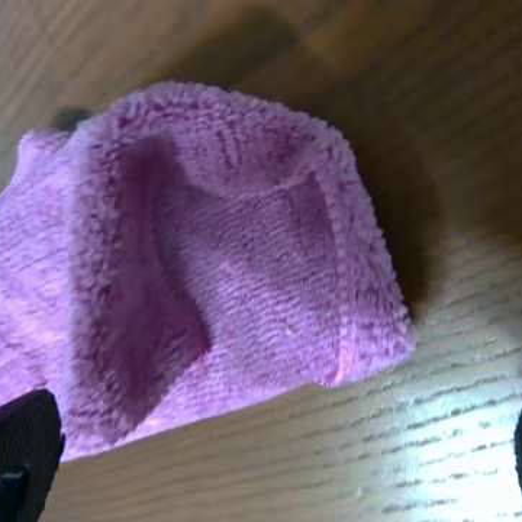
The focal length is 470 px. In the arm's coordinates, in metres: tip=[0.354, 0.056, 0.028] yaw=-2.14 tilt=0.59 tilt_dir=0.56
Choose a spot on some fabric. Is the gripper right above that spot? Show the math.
Fabric: at (164, 284)
Going straight down, the gripper lands at: (332, 388)
Offset right in the image ≈ -0.048 m
Offset up in the image ≈ 0.021 m
Image right, in the arm's axes = (cos(yaw), sin(yaw)) = (cos(-2.14), sin(-2.14)) = (-0.539, -0.842)
Image up, in the arm's axes = (-sin(yaw), cos(yaw)) = (0.842, -0.539)
Move = offset right × image right + offset up × image up = -0.048 × (-0.539, -0.842) + 0.021 × (0.842, -0.539) = (0.044, 0.029) m
New position = tip + move = (0.354, 0.056) + (0.044, 0.029) = (0.398, 0.085) m
Length of the move = √(0.044² + 0.029²) = 0.053 m
Lined up (within 0.02 m)? 0.053 ≥ 0.02, so no
